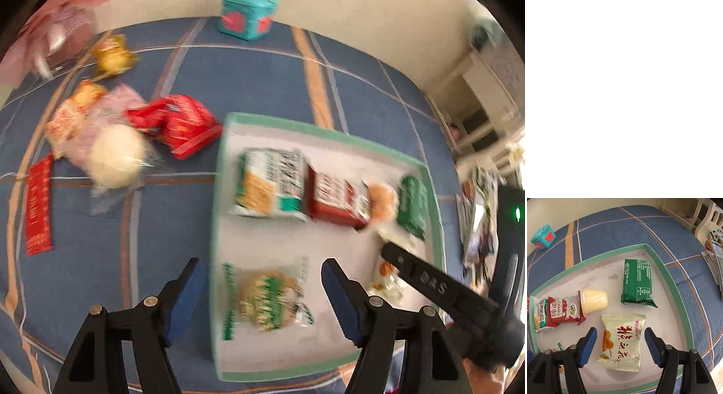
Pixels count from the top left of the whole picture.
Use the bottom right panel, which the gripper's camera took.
<question>Say how far the tray seen at column 670, row 282 is from the green packet seen at column 637, row 282. (in cm) Use a full sentence.</question>
<answer>The actual distance between the tray seen at column 670, row 282 and the green packet seen at column 637, row 282 is close to 5.5 centimeters.</answer>
<question>Say how far the green-and-white packet seen at column 541, row 317 is from the red biscuit packet seen at column 564, row 311. (in cm) Use a full sentence.</question>
<answer>The actual distance between the green-and-white packet seen at column 541, row 317 and the red biscuit packet seen at column 564, row 311 is close to 6.1 centimeters.</answer>
<question>Say how far the spot at column 560, row 323 is from the yellow jelly cup seen at column 593, row 300. (in cm) Use a full sentence.</question>
<answer>The actual distance between the spot at column 560, row 323 and the yellow jelly cup seen at column 593, row 300 is close to 8.4 centimeters.</answer>
<question>Say how far the spot at column 676, row 300 is from the spot at column 562, row 294. (in cm) Use a full sentence.</question>
<answer>The actual distance between the spot at column 676, row 300 and the spot at column 562, row 294 is close to 21.3 centimeters.</answer>
<question>Say how far the spot at column 662, row 289 is from the spot at column 564, row 254. (in cm) Use a full sentence.</question>
<answer>The actual distance between the spot at column 662, row 289 and the spot at column 564, row 254 is close to 25.8 centimeters.</answer>
<question>Say how far the spot at column 638, row 340 is from the spot at column 554, row 303. (in cm) Use a full sentence.</question>
<answer>The actual distance between the spot at column 638, row 340 and the spot at column 554, row 303 is close to 15.3 centimeters.</answer>
<question>What's the distance to the green packet seen at column 637, row 282 from the camera position? (in cm) Use a full sentence.</question>
<answer>The z-distance from the camera to the green packet seen at column 637, row 282 is 13.1 centimeters.</answer>
<question>What's the z-distance of the red biscuit packet seen at column 564, row 311 from the camera? (in cm) Use a full sentence.</question>
<answer>Along the camera's viewing axis, the red biscuit packet seen at column 564, row 311 is 12.4 centimeters out.</answer>
